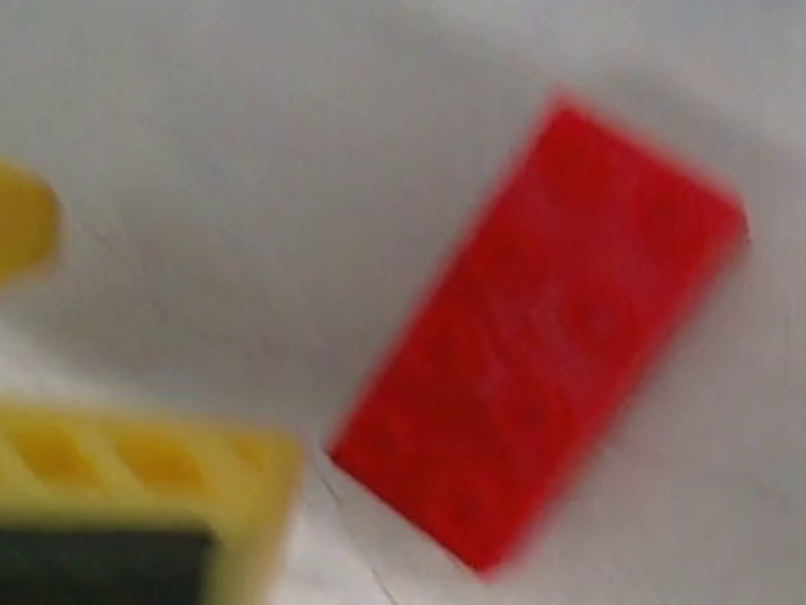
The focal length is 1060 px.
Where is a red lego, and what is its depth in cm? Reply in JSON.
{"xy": [598, 244], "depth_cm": 14.6}
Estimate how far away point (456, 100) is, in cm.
17.5
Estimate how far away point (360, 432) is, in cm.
15.4
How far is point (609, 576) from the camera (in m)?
0.163
